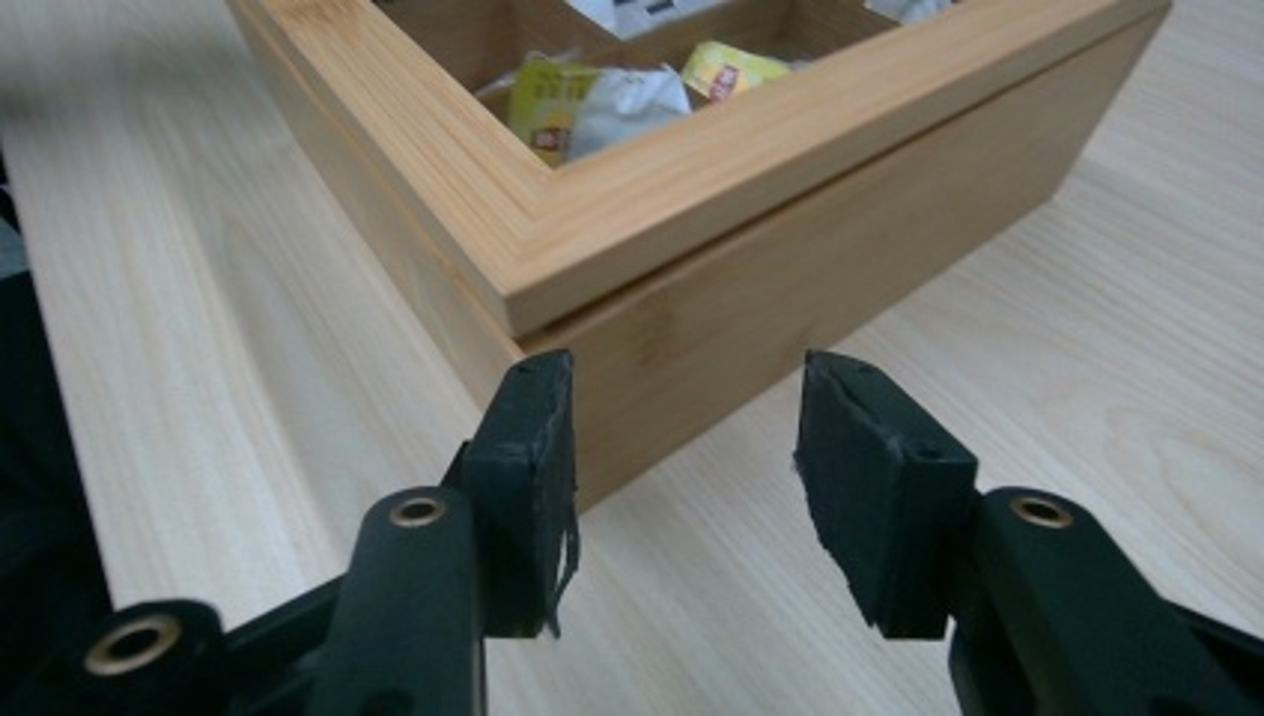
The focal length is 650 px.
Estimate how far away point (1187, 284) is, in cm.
22.5
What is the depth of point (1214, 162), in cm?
26.6
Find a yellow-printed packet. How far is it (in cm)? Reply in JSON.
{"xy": [550, 85], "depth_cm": 16.7}
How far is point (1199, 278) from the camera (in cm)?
22.7
